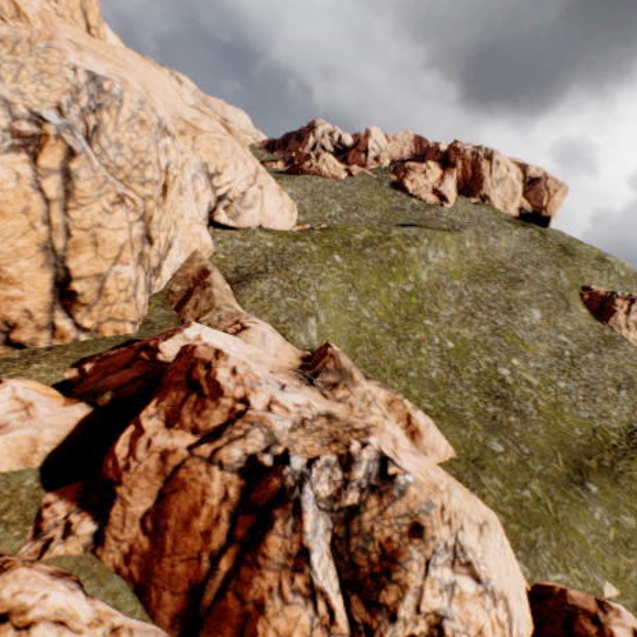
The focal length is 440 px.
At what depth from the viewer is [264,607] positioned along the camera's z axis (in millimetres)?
13371

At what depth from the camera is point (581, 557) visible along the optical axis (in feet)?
76.4

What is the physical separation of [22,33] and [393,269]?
37383 mm

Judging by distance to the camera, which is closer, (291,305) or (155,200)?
(155,200)

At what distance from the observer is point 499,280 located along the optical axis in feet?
202

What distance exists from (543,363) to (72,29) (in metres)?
52.8

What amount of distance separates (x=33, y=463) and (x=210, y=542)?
8.84 meters

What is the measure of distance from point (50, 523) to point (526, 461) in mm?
28018

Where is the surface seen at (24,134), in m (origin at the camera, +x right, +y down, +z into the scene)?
(-13.18, -8.27, 20.35)

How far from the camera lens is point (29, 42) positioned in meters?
22.0

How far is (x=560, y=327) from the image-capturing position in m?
55.8

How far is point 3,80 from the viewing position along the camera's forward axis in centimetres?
2056

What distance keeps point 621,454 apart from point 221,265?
3604cm

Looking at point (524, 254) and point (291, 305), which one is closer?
point (291, 305)

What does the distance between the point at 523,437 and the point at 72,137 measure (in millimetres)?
34603

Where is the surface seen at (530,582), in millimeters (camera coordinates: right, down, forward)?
(10229, 12720, 20809)

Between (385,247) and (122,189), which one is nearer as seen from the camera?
(122,189)

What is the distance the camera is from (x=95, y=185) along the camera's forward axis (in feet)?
76.6

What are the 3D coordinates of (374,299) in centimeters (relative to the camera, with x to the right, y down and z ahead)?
(573, -192, 4471)

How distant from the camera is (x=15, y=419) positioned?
18.8m

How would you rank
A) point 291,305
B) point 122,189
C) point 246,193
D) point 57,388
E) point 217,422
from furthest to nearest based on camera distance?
1. point 246,193
2. point 291,305
3. point 122,189
4. point 57,388
5. point 217,422

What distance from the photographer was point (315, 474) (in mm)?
15455

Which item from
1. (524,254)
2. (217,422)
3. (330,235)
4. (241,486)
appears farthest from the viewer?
(524,254)
